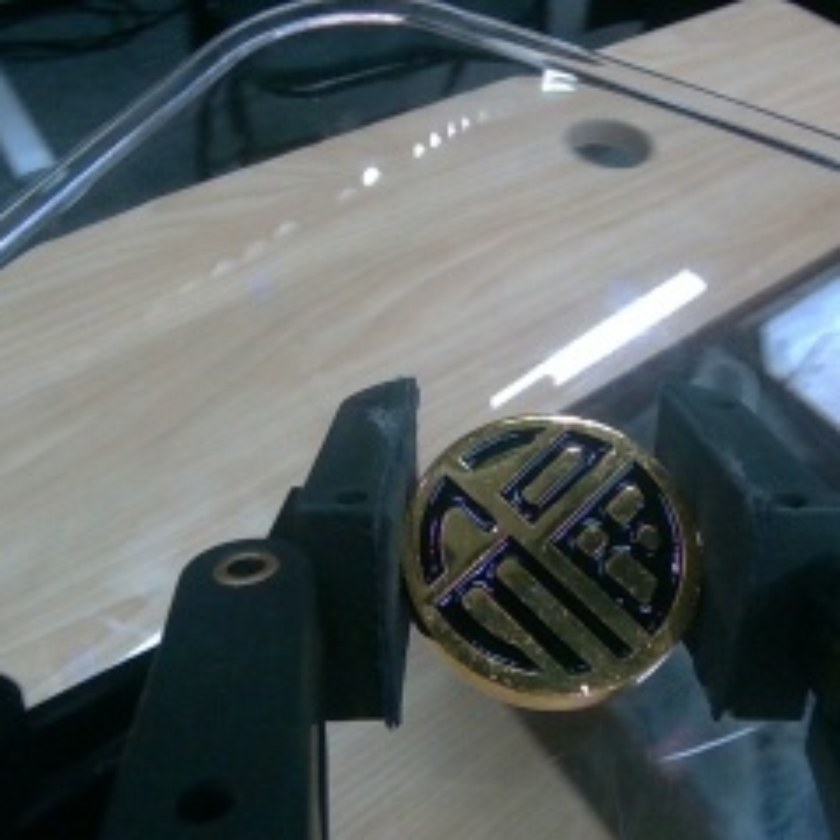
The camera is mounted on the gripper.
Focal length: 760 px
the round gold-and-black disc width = 0.035 metres
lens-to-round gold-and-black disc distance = 0.090 metres
